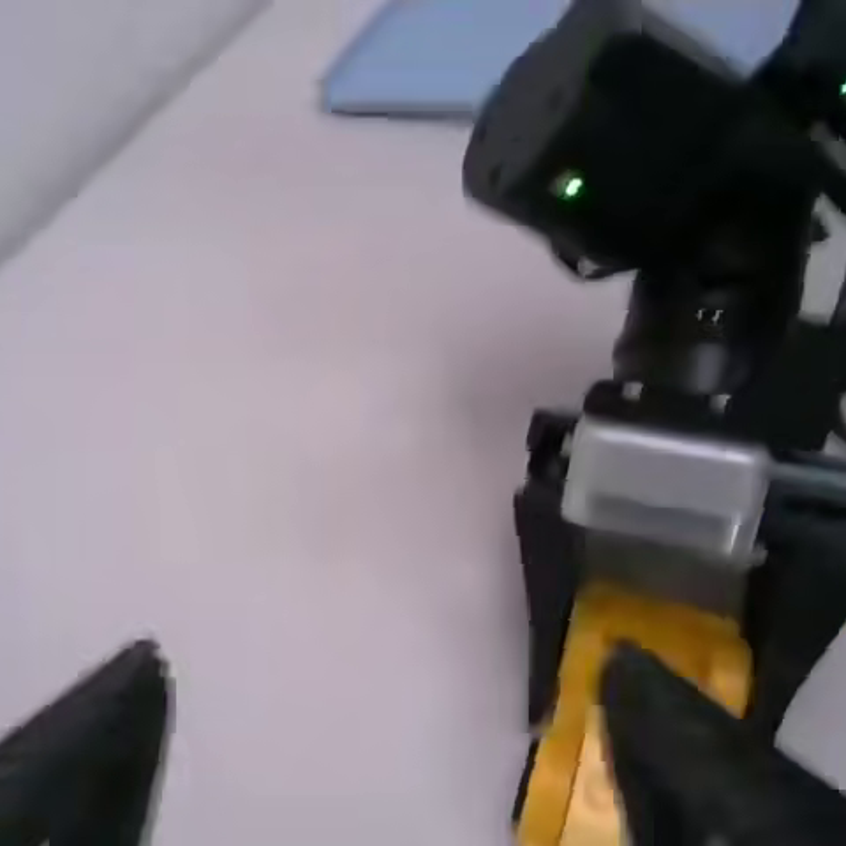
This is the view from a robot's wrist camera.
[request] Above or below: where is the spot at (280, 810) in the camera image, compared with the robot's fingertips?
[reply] below
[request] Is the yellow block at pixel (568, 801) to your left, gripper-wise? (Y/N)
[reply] N
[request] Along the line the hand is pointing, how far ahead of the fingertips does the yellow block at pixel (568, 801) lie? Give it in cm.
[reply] 5.5 centimetres
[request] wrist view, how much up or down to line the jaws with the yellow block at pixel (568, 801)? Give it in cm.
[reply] 10.4 centimetres down
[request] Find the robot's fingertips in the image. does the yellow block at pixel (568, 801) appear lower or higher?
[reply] lower
